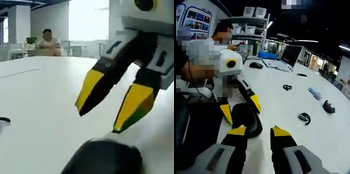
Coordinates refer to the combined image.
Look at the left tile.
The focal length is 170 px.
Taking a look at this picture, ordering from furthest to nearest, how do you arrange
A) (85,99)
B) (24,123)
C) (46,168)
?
(24,123)
(85,99)
(46,168)

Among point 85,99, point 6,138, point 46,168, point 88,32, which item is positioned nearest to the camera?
point 46,168

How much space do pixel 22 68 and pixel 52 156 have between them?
637 millimetres

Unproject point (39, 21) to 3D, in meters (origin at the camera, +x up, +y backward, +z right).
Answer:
(2.640, -6.179, -1.885)

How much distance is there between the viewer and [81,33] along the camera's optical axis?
5.456 m

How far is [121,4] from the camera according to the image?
184 mm

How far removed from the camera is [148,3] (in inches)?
6.23

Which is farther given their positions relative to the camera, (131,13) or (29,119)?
(29,119)

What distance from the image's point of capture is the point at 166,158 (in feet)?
0.477

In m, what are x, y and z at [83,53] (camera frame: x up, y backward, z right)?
(1.020, -5.132, -0.114)

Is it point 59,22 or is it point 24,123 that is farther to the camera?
point 59,22

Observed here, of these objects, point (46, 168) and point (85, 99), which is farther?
point (85, 99)

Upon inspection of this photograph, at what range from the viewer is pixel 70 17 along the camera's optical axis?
18.291 feet

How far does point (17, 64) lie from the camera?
0.878 metres

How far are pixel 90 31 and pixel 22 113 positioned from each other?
210.93 inches

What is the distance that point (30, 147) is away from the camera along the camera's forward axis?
6.69 inches

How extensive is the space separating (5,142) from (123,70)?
0.163 meters

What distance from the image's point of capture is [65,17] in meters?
5.623

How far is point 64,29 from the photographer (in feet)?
18.798

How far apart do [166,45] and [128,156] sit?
0.127 metres

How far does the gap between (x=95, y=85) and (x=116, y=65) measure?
3.4 cm

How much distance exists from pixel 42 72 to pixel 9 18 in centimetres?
637.2

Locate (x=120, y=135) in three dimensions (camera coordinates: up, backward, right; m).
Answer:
(-0.058, -0.194, 0.040)
